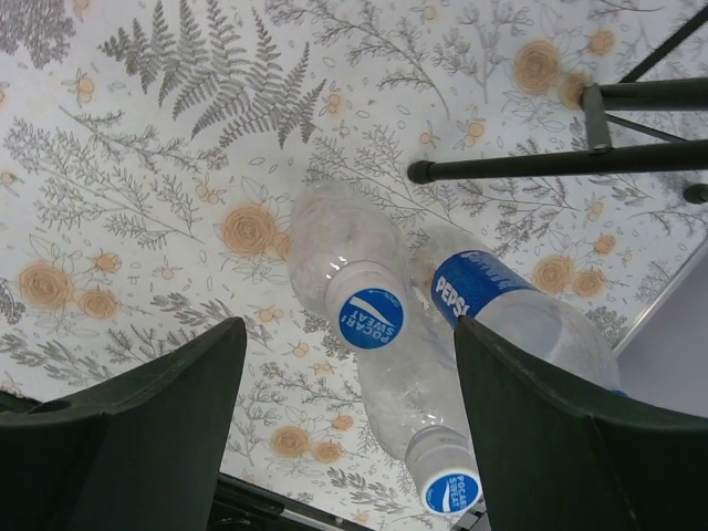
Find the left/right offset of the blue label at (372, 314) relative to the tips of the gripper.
right by 0.8 cm
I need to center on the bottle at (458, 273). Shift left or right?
right
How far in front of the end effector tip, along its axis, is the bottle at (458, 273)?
10.6 cm
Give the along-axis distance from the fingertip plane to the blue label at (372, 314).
1.0 cm
